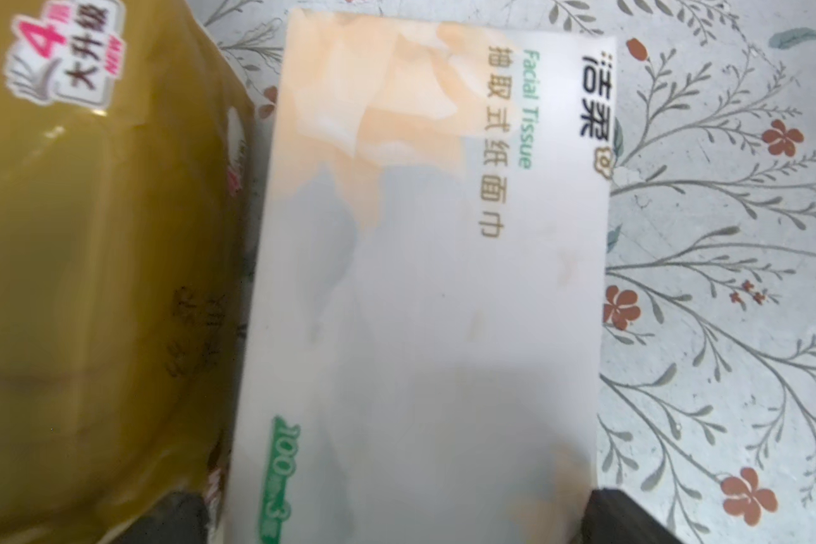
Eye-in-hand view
three-part gripper move to the outermost gold pack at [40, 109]: 7 centimeters to the left; 8 centimeters up; 3 centimeters forward
